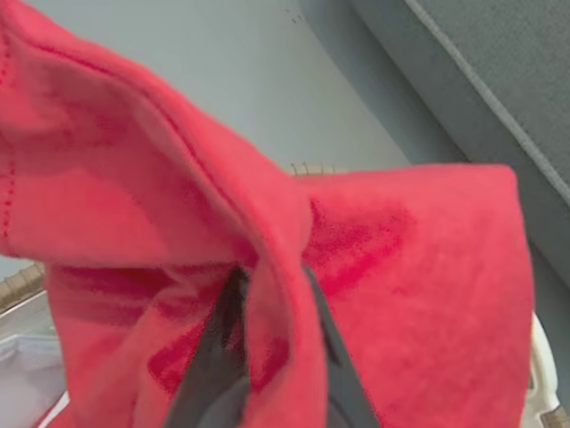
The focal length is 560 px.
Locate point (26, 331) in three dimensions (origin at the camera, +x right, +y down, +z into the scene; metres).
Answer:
(-0.106, 0.048, 0.222)

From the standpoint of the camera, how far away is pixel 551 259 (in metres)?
0.407

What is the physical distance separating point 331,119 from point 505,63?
0.147 metres

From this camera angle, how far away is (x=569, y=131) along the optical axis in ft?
1.163

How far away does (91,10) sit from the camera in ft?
1.456

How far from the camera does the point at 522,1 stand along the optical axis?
0.350m

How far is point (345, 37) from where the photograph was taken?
20.69 inches

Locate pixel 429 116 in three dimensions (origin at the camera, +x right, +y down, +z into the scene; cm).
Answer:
(12.8, -8.5, 51.0)

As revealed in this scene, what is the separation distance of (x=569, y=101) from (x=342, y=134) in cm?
17.6

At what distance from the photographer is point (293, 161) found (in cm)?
44.3

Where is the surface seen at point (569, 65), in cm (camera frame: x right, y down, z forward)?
(16.7, -8.7, 34.1)

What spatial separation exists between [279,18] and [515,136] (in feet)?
0.773

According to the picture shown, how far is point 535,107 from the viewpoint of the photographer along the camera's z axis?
0.368m

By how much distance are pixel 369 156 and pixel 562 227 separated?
0.156 meters

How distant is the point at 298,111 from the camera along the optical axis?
1.540 ft

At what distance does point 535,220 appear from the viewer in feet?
1.320
